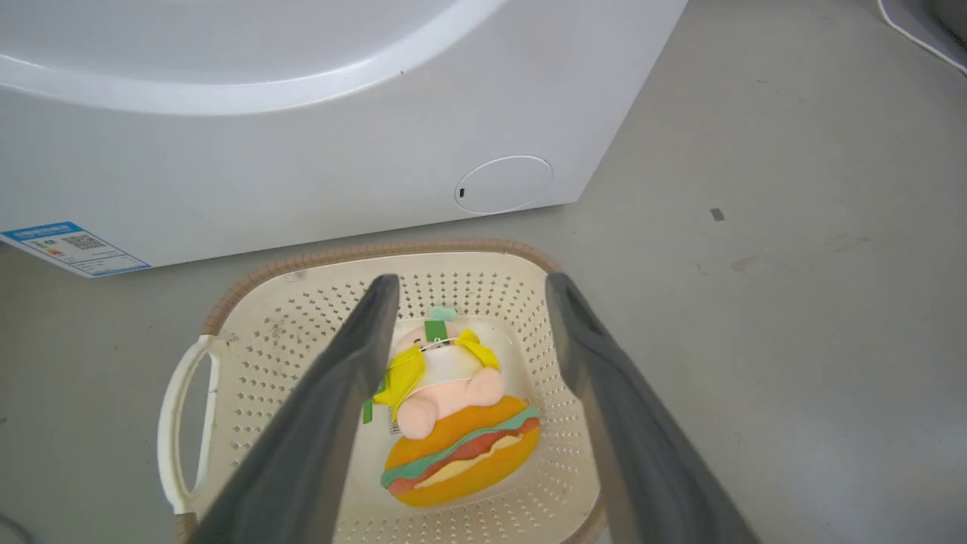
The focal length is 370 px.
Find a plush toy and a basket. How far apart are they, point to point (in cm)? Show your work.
Plush toy: at (444, 378), depth ≈ 34.3 cm
Basket: at (273, 322), depth ≈ 34.2 cm
Difference across the image ≈ 16.7 cm
Depth difference = 34.3 − 34.2 = 0.1 cm
Distance = √(difference across the image² + depth difference²) = √(16.7² + 0.1²) = 16.7 cm
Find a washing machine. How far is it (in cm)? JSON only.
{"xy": [243, 125], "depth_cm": 27.3}
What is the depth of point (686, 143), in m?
0.59
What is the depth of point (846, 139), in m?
0.61
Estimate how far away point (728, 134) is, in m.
0.60
